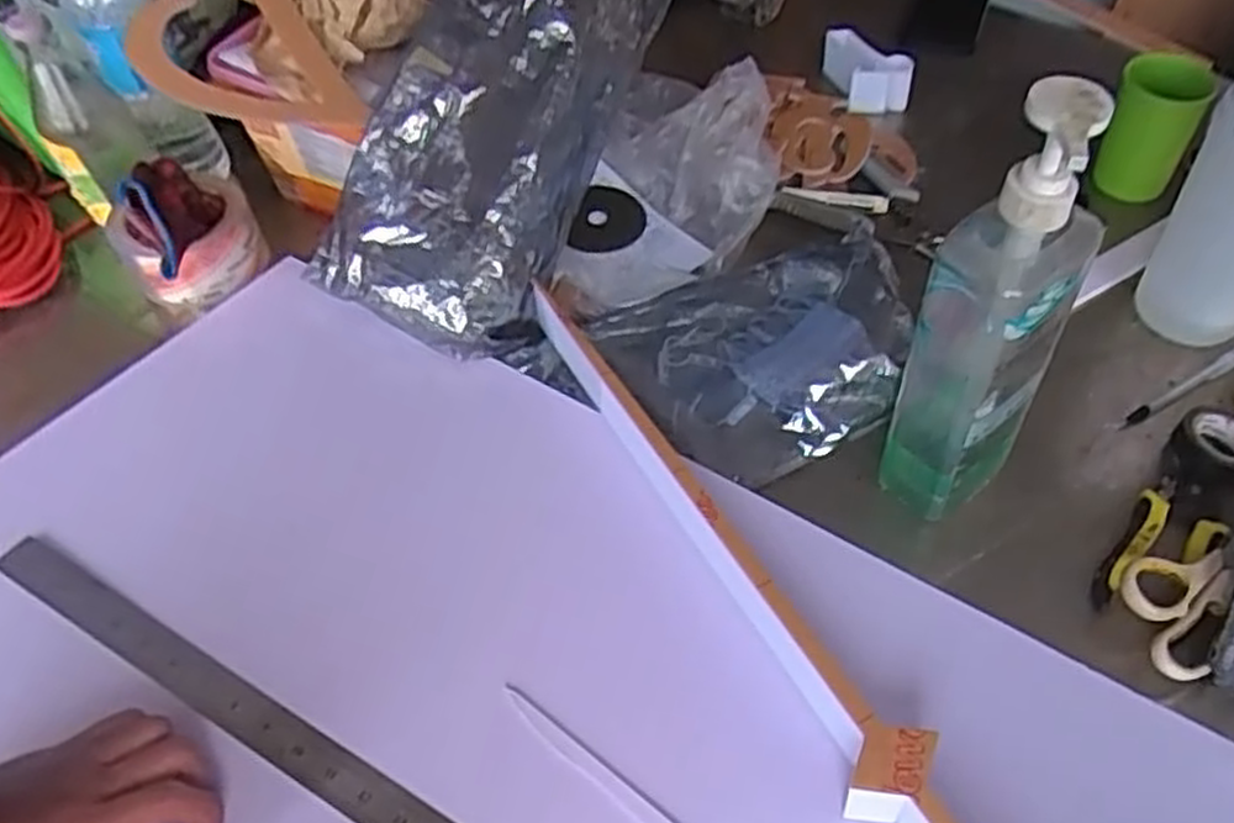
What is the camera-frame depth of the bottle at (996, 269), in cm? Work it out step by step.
Opposite edges: (1088, 79), (906, 504)
Actual size parallel to the image plane: about 26.9 cm
Size in pixels = sqrt((1088 - 906)^2 + (504 - 79)^2) = 462 px
Focal length: about 940 px
Distance from the camera = focal length * actual size / size in pixels = 940 * 26.9 / 462 = 54.7 cm
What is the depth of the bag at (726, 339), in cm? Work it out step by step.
Opposite edges: (649, 413), (912, 312)
Actual size parallel to the image plane: about 20.6 cm
Size in pixels = sqrt((912 - 649)^2 + (413 - 312)^2) = 282 px
Distance from the camera = focal length * actual size / size in pixels = 940 * 20.6 / 282 = 68.7 cm
